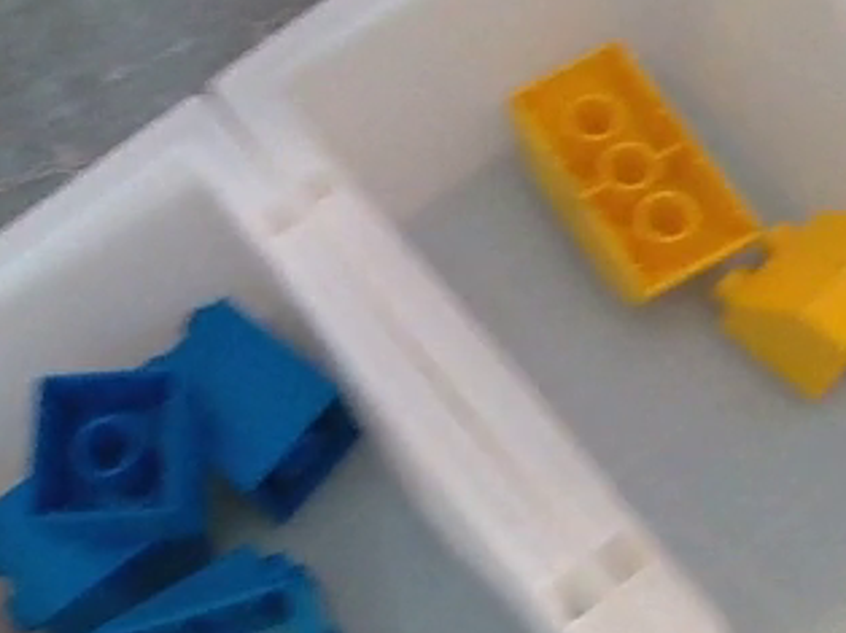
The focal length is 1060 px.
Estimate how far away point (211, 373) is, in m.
0.24
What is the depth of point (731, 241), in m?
0.24
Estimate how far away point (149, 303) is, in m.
0.23
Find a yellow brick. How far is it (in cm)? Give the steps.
Location: (631, 179)
Edge pixels: (558, 71), (696, 273)
Size in the image = √((696 - 558)² + (273 - 71)²) = 245 px
Actual size ≈ 6.2 cm
Depth = focal length · actual size / size in the image = 1060 · 6.2 / 245 = 26.8 cm
